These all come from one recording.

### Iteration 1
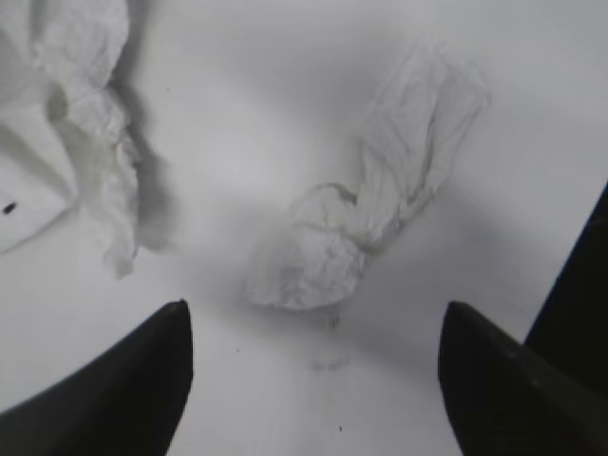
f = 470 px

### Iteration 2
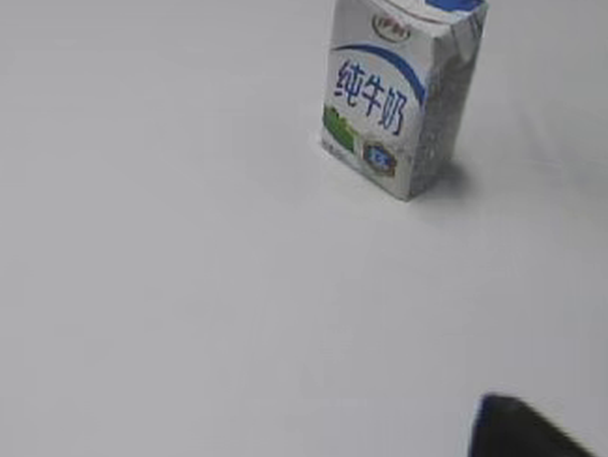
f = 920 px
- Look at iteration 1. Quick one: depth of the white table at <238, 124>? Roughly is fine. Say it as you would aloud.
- two hundred three millimetres
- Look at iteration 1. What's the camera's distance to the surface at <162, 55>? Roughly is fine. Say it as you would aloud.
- one hundred ninety-eight millimetres
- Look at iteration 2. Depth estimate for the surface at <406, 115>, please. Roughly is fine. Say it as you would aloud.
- four hundred seventy-five millimetres
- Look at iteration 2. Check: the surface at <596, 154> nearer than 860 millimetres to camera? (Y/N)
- Y
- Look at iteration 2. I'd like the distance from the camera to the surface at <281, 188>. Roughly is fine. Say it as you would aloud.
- five hundred sixteen millimetres
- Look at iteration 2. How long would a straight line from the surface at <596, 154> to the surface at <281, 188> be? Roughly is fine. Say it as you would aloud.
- one hundred eighty-two millimetres
